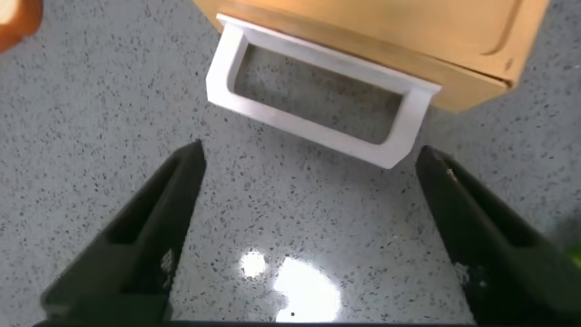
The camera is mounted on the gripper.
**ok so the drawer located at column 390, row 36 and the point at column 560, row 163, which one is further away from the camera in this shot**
point at column 560, row 163

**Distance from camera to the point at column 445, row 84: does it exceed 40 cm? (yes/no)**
No.

